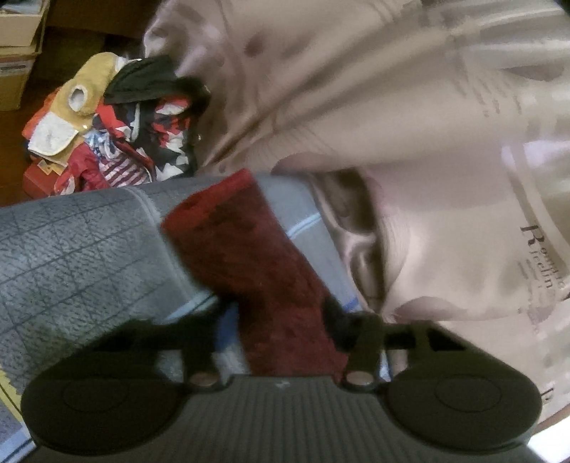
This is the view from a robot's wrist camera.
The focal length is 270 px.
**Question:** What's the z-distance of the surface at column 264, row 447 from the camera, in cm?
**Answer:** Roughly 4.1 cm.

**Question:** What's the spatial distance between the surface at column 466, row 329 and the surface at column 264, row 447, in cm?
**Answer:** 52.6 cm

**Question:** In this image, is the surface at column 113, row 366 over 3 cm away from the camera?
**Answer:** yes

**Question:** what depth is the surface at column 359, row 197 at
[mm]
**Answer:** Depth: 339 mm.

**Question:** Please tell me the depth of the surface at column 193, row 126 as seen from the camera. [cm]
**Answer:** The camera is 52.6 cm from the surface at column 193, row 126.

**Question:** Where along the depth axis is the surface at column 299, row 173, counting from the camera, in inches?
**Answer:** I'd estimate 12.8 in.

